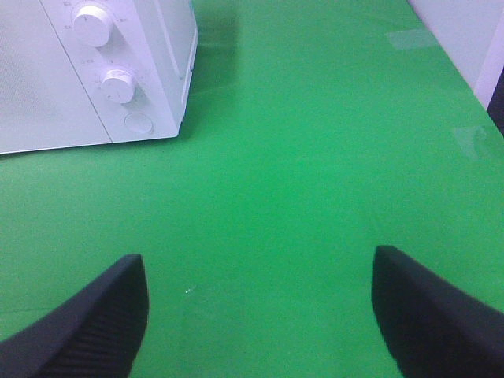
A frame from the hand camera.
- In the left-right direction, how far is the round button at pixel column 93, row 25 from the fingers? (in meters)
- 0.153 m to the left
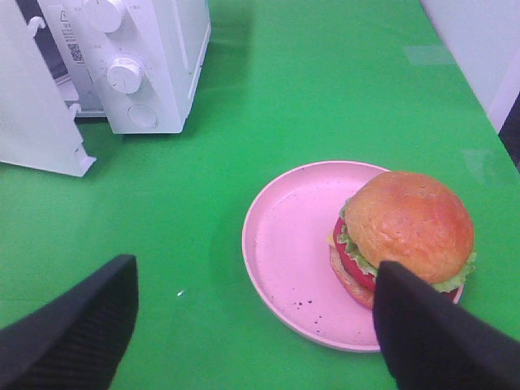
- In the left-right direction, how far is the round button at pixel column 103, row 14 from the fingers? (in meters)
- 0.145 m to the left
